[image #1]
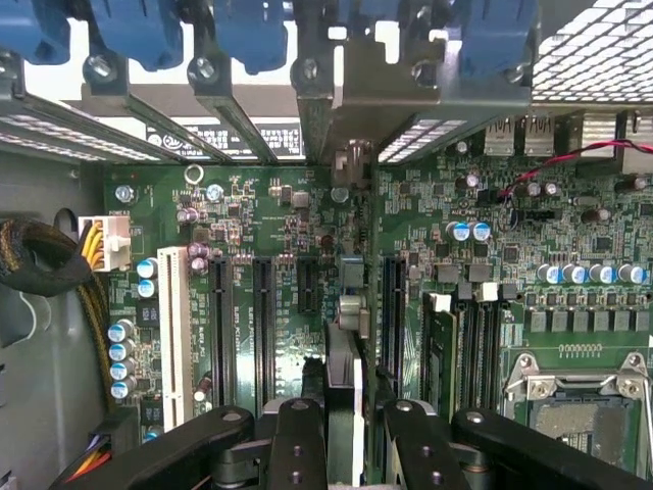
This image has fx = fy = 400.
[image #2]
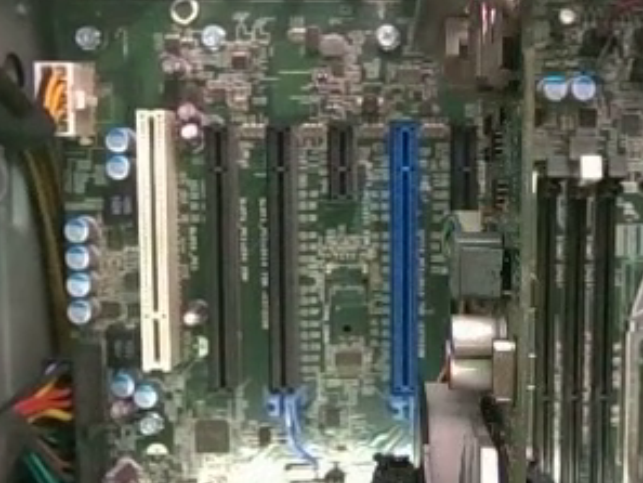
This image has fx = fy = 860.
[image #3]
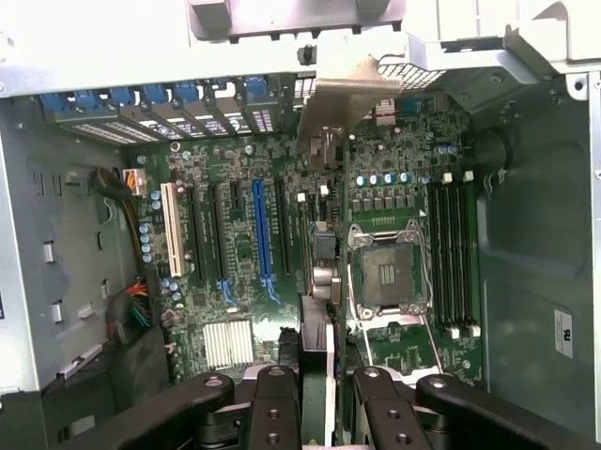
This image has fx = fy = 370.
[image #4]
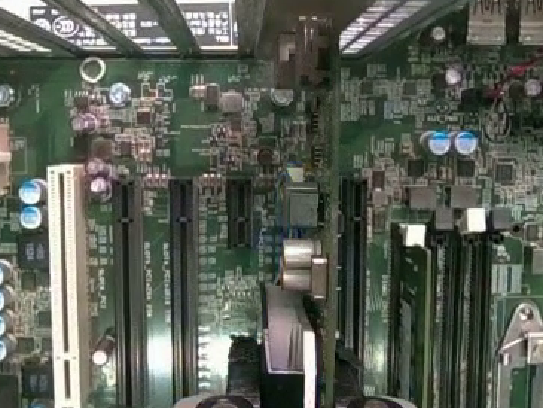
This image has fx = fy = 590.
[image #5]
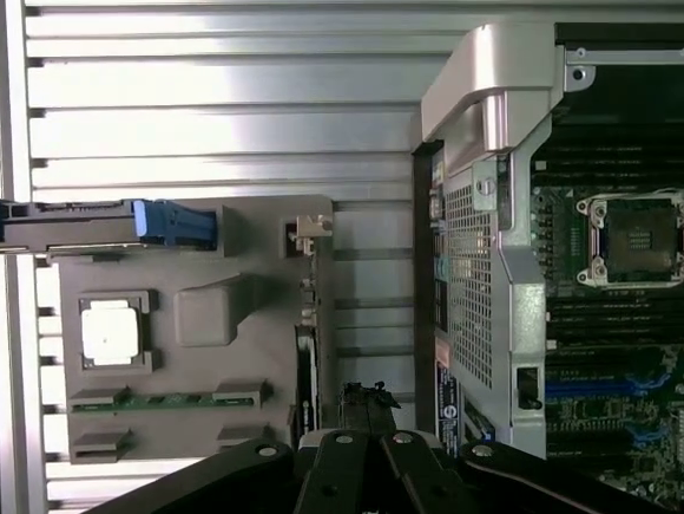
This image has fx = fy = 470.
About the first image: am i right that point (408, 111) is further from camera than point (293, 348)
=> No
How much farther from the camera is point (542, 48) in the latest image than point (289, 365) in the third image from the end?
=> 9.2 cm
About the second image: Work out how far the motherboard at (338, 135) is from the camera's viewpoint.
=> Approx. 28.3 cm
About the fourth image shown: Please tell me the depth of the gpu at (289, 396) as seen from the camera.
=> Approx. 12.2 cm
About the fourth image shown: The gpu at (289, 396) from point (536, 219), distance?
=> Approx. 14.2 cm
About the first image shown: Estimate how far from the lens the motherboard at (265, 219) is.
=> Approx. 18.9 cm
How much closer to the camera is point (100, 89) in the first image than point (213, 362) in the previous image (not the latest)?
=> 14.1 cm
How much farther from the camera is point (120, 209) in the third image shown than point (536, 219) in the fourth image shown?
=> 11.1 cm
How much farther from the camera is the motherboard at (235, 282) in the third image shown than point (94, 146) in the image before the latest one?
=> 14.5 cm
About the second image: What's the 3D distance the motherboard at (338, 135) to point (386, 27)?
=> Approx. 4.0 cm
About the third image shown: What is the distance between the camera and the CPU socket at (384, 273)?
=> Approx. 35.6 cm
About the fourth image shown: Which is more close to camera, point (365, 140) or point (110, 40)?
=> Point (110, 40)
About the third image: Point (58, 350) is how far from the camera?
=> Approx. 22.9 cm
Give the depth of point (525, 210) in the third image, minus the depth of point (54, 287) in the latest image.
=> -9.3 cm
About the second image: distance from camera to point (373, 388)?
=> Approx. 29.7 cm
